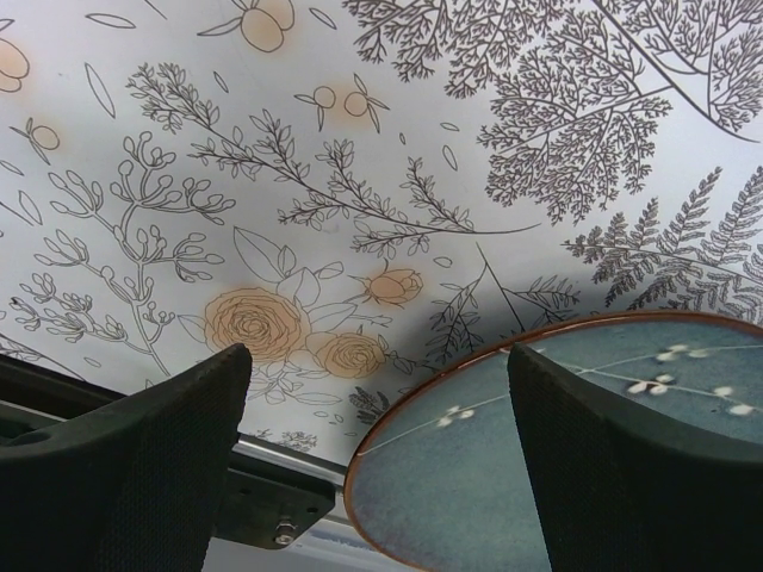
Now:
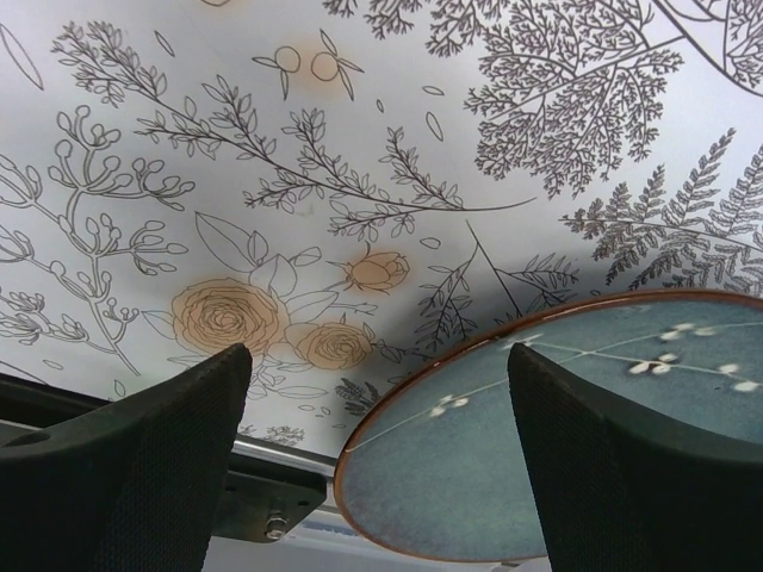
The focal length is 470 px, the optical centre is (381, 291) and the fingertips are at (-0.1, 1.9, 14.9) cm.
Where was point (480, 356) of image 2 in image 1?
[485, 368]
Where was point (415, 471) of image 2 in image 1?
[421, 481]
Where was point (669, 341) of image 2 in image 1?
[665, 362]
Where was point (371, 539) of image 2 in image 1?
[377, 548]
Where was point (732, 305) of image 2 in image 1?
[721, 328]
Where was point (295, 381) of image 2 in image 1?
[312, 388]
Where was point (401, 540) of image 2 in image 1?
[405, 551]
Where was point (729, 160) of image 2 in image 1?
[717, 195]
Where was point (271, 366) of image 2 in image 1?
[290, 372]
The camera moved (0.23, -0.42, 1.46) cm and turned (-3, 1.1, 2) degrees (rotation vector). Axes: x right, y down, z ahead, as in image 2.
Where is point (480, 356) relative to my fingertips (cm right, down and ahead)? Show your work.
Same point in image 1: (485, 368)
Lens distortion: small
With the camera's turn undone = (485, 368) rotated by (3, -1.1, -2) degrees = (477, 339)
Shift in y = 339 - 356 = -17 px
Pixels from centre = 339 - 291 = 48 px
Depth = (focal length · move down - pixels from centre · move ahead) / shift = (470 · (-0.42) - 48 · 1.46) / (-17) = (-197.4 - 70.08) / (-17) = -267.48 / (-17) = 15.7 cm
Right of the camera = (x - centre x) · depth / focal length = (480 - 381) · 15.7 / 470 = 3.3 cm
Down from the camera = (y - centre y) · depth / focal length = (356 - 291) · 15.7 / 470 = 2.2 cm
From the fingertips = (right, down, depth) - fingertips = (3.3, 2.2, 15.7) - (-0.1, 1.9, 14.9) = (3.4, 0.3, 0.8) cm
Between the fingers? maybe
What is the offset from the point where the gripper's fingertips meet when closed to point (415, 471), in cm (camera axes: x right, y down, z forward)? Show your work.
Same point in image 1: (421, 481)
Lens distortion: small
With the camera's turn undone = (421, 481) rotated by (3, -1.1, -2) degrees = (417, 451)
Shift in y = 451 - 471 = -20 px
Pixels from centre = 451 - 291 = 160 px
Depth = (focal length · move down - pixels from centre · move ahead) / shift = (470 · (-0.42) - 160 · 1.46) / (-20) = (-197.4 - 233.6) / (-20) = -431 / (-20) = 21.6 cm
Right of the camera = (x - centre x) · depth / focal length = (415 - 381) · 21.6 / 470 = 1.6 cm
Down from the camera = (y - centre y) · depth / focal length = (471 - 291) · 21.6 / 470 = 8.3 cm
From the fingertips = (right, down, depth) - fingertips = (1.6, 8.3, 21.6) - (-0.1, 1.9, 14.9) = (1.7, 6.4, 6.7) cm
Between the fingers? no
